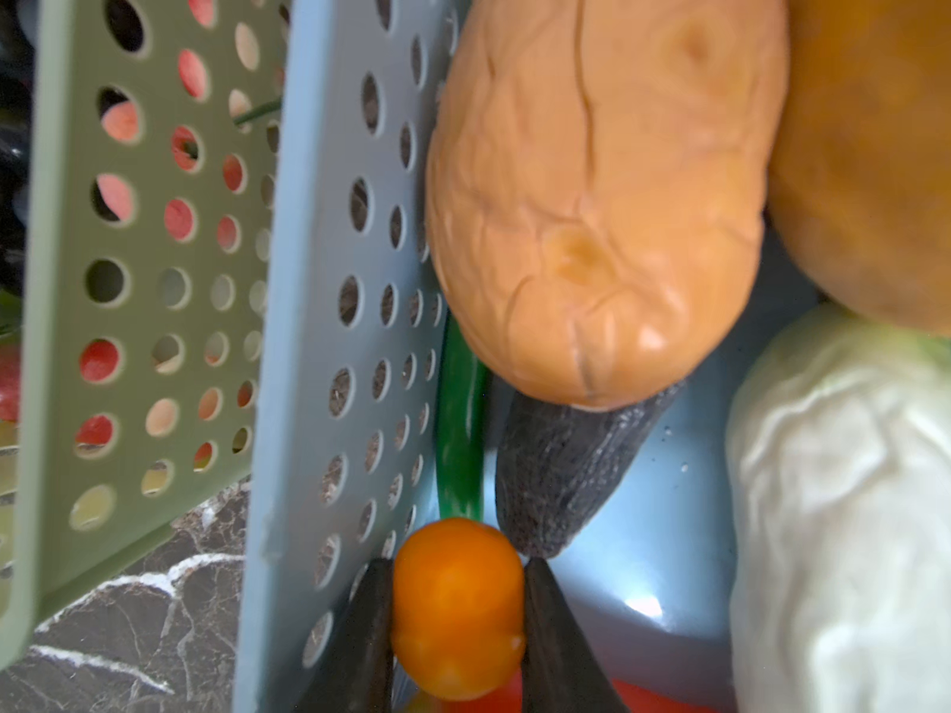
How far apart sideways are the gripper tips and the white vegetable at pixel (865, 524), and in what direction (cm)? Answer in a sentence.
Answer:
For the fingers to line up with the white vegetable at pixel (865, 524), the hand should shift 7.6 cm right.
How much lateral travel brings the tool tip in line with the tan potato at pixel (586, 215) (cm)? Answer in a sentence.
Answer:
Compared with the fingertips, the tan potato at pixel (586, 215) sits off to the side by 1.9 cm right.
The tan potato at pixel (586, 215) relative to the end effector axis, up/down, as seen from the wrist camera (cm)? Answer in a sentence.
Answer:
The up/down move of the end effector in its own frame that lines it up with the tan potato at pixel (586, 215) is 7.9 cm up.
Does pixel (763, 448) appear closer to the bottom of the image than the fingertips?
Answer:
No.
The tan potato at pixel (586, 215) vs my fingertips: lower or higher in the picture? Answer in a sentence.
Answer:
The tan potato at pixel (586, 215) is higher in the picture.
